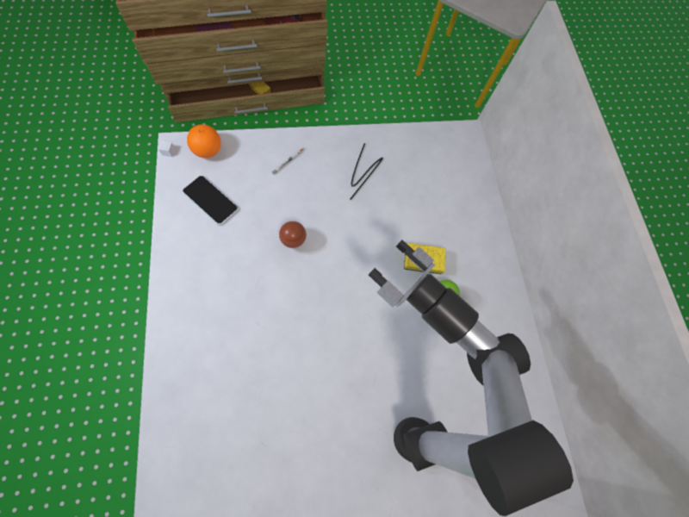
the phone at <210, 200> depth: 970 mm.
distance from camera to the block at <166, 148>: 990 mm.
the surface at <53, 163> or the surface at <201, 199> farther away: The surface at <53, 163>.
